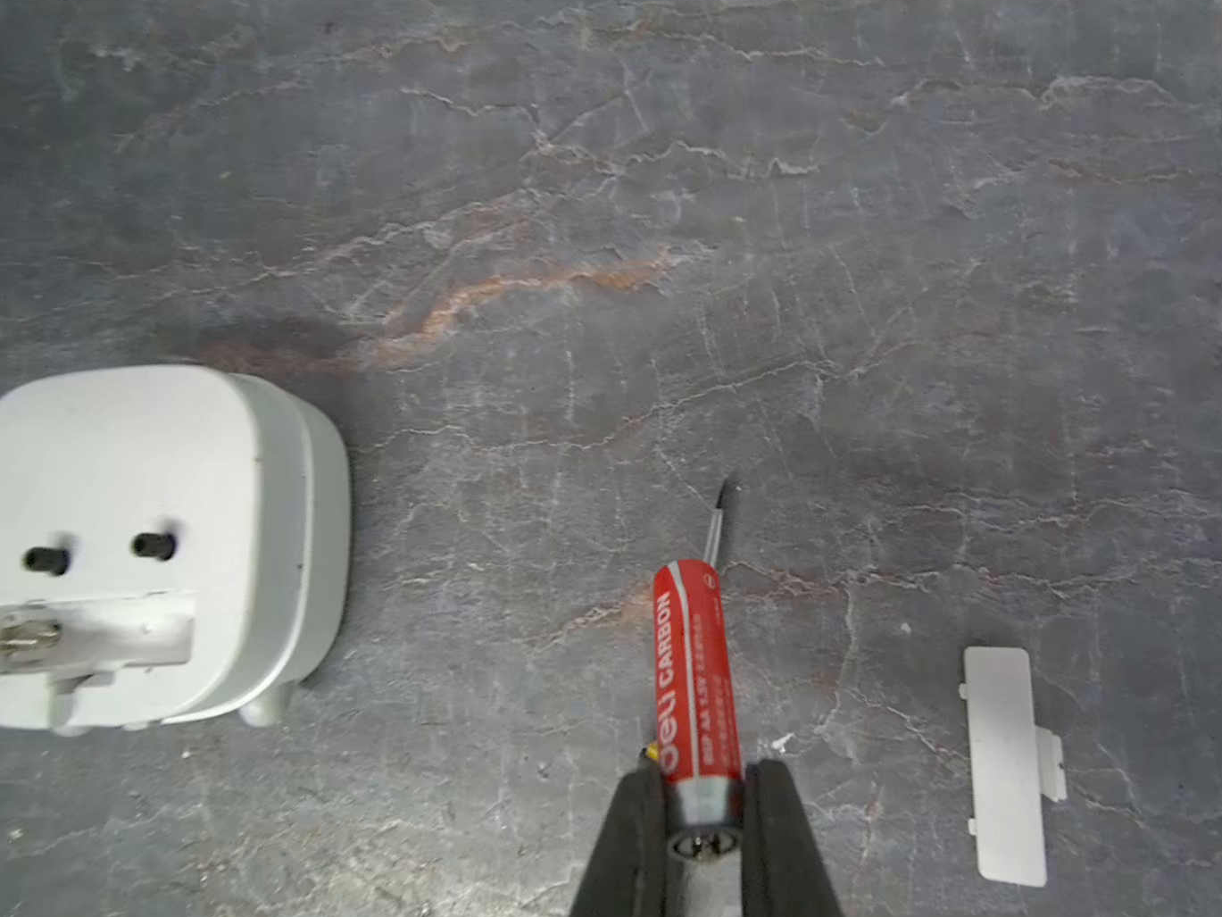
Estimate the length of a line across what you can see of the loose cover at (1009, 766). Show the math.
Physical span ≈ 2.6 cm
Opposite edges: (970, 769), (1062, 762)
Span in the image = √((1062 − 970)² + (769 − 762)²) = 92 px
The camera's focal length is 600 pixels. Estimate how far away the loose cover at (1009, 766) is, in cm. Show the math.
Depth = focal length × physical span / span in the image = 600 × 2.6 / 92 = 17.0 cm
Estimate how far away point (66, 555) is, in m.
0.159
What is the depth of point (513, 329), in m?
0.201
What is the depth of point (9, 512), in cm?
16.3
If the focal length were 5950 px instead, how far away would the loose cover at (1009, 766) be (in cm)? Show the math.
Depth = focal length × physical span / span in the image = 5950 × 2.6 / 92 = 168.2 cm
